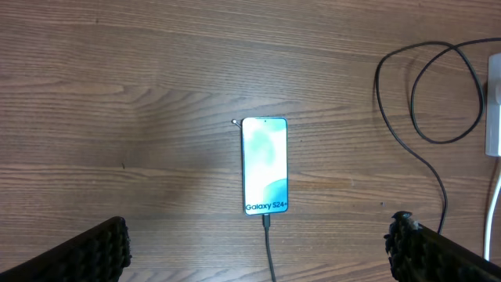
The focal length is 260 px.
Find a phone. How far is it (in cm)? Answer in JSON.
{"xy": [263, 129], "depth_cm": 41.3}
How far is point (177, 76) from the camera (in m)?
0.394
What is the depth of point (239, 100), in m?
0.414
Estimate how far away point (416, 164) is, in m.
0.486
